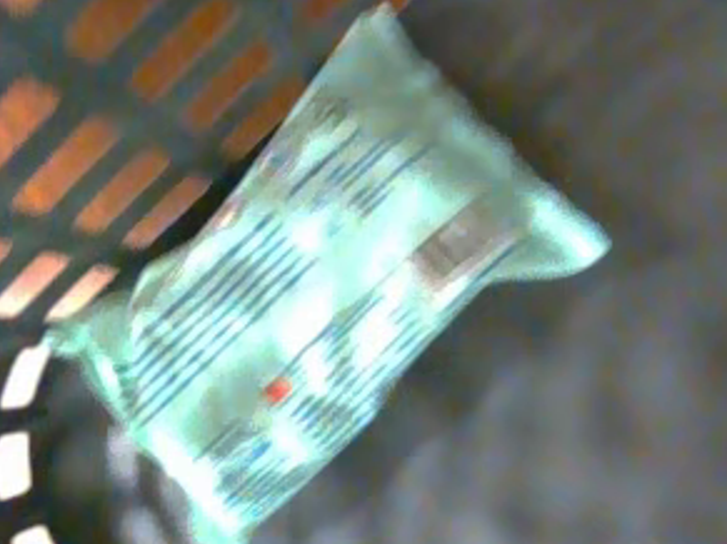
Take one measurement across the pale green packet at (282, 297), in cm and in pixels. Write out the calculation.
True span ≈ 11.8 cm
Opposite edges: (123, 428), (491, 128)
Span in pixels = √((491 − 123)² + (428 − 128)²) = 475 px
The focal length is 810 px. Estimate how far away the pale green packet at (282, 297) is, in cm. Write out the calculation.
Distance = focal length × true span / span in pixels = 810 × 11.8 / 475 = 20.1 cm
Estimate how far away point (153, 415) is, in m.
0.199
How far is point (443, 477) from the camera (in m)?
0.218
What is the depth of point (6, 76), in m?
0.144
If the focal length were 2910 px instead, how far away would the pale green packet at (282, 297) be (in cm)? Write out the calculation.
Distance = focal length × true span / span in pixels = 2910 × 11.8 / 475 = 72.3 cm
